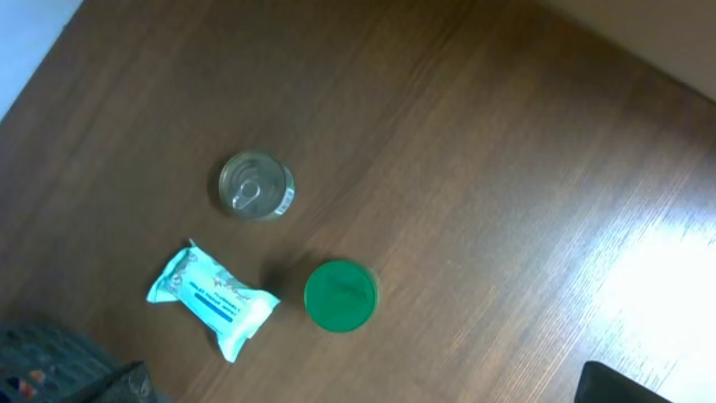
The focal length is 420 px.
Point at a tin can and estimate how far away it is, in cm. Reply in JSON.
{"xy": [258, 187], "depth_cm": 44.7}
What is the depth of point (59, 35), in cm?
51.6
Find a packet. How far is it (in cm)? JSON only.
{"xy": [232, 307], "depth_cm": 43.6}
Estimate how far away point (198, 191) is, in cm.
48.6
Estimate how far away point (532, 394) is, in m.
0.44
